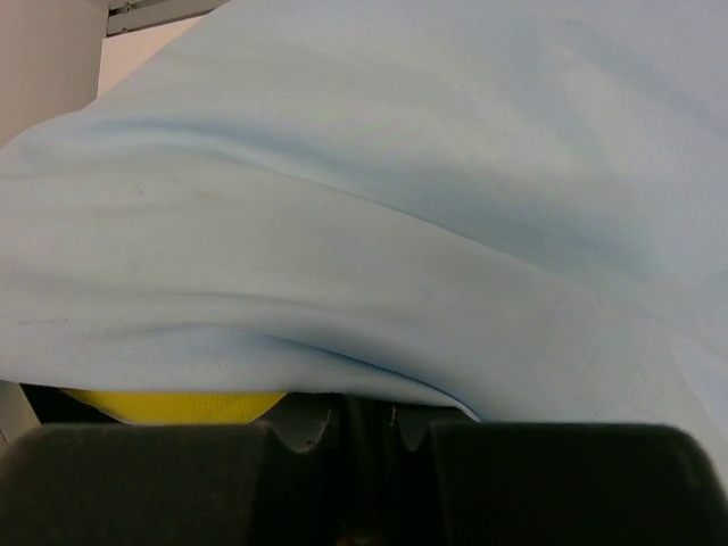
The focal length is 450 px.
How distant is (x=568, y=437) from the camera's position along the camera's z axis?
33 mm

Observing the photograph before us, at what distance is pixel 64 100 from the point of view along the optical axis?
565 millimetres

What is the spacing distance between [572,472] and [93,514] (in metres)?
0.033

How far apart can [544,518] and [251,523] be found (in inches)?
0.77

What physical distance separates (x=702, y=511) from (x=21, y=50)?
0.720 meters

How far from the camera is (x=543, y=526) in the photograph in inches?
1.15

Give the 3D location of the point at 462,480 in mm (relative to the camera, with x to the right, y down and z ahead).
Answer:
(7, 14, 31)

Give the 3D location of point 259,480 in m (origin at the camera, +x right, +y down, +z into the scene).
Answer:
(-0.008, 0.015, 0.032)

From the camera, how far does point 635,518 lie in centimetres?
3.0

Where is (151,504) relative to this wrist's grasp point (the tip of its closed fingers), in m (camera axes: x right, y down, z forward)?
(-0.013, -0.008, -0.118)

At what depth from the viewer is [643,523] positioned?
29 mm

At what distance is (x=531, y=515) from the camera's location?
3.0 cm

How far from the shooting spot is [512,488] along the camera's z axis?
3.1 centimetres

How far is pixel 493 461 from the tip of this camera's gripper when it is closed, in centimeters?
11.7

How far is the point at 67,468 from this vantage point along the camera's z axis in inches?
1.25

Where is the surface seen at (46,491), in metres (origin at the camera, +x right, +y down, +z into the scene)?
(-0.023, 0.015, 0.031)

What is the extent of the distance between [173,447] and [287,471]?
0.011 meters

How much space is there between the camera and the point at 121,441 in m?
0.033
